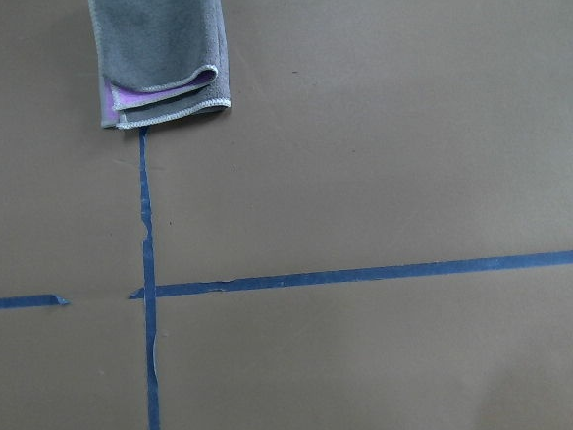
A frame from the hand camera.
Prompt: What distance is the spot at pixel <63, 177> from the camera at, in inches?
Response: 16.1 in

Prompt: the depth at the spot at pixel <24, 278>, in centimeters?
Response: 40.0 cm

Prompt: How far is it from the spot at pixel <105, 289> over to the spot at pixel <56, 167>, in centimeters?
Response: 12.2 cm

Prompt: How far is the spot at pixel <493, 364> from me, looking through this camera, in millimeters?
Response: 348 mm

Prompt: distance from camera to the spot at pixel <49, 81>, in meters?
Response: 0.423 m

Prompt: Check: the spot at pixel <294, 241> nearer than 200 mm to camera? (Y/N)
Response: N

